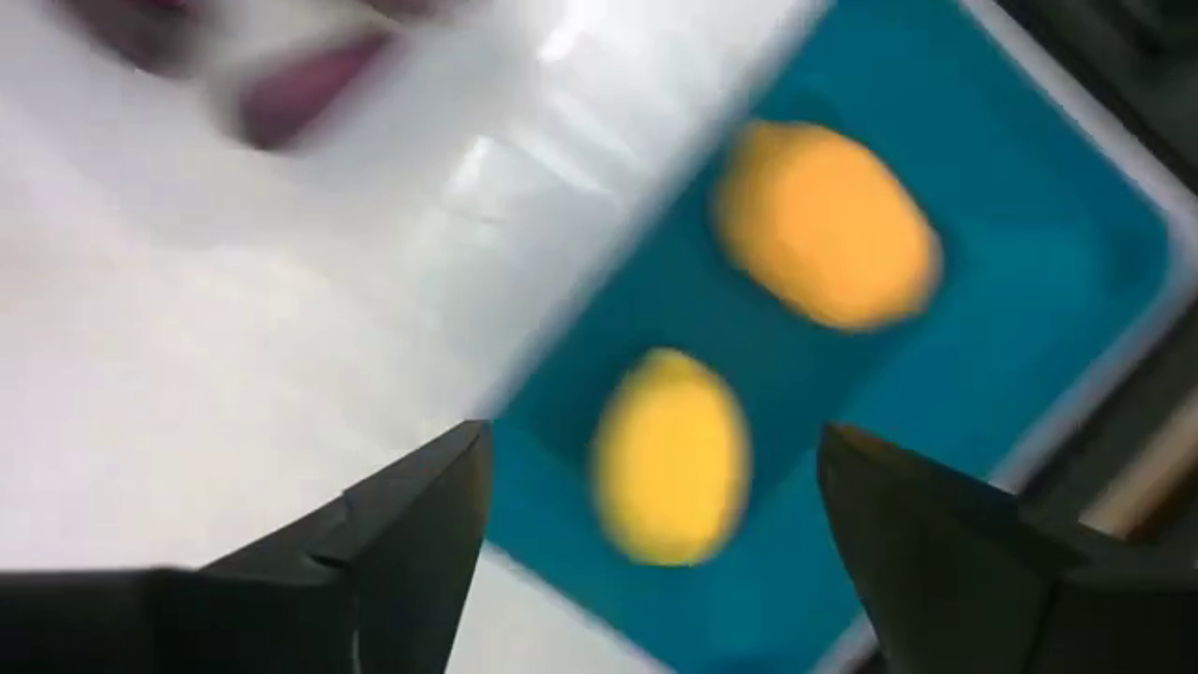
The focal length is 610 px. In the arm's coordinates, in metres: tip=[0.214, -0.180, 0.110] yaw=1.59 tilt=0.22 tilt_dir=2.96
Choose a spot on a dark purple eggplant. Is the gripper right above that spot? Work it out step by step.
Dark purple eggplant: at (289, 96)
Where the gripper would land: (616, 348)
Offset right in the image ≈ -0.102 m
Offset up in the image ≈ 0.082 m
Image right, in the arm's axes = (cos(yaw), sin(yaw)) = (cos(1.59), sin(1.59)) = (-0.019, 1.000)
Image up, in the arm's axes = (-sin(yaw), cos(yaw)) = (-1.000, -0.019)
Move = offset right × image right + offset up × image up = -0.102 × (-0.019, 1.000) + 0.082 × (-1.000, -0.019) = (-0.080, -0.104) m
Target = tip + move = (0.214, -0.180) + (-0.080, -0.104) = (0.134, -0.284) m
Length of the move = √((-0.080)² + (-0.104)²) = 0.131 m
Lined up (within 0.02 m)? 0.131 ≥ 0.02, so no
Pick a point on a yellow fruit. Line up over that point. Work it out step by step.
Yellow fruit: at (671, 439)
Where the gripper would land: (616, 348)
Offset right in the image ≈ 0.014 m
Offset up in the image ≈ -0.021 m
Image right, in the arm's axes = (cos(yaw), sin(yaw)) = (cos(1.59), sin(1.59)) = (-0.019, 1.000)
Image up, in the arm's axes = (-sin(yaw), cos(yaw)) = (-1.000, -0.019)
Move = offset right × image right + offset up × image up = 0.014 × (-0.019, 1.000) + (-0.021) × (-1.000, -0.019) = (0.021, 0.014) m
Target = tip + move = (0.214, -0.180) + (0.021, 0.014) = (0.235, -0.166) m
Length of the move = √(0.021² + 0.014²) = 0.025 m
Lined up to begin with (within 0.02 m)? 0.025 ≥ 0.02, so no
